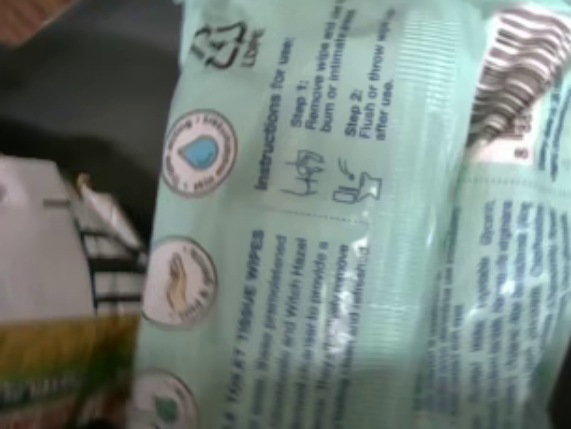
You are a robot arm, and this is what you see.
distance camera the mint-green wipes pack seen at (360, 238)

7.8 cm

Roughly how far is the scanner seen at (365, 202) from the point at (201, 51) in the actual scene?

scanner not found

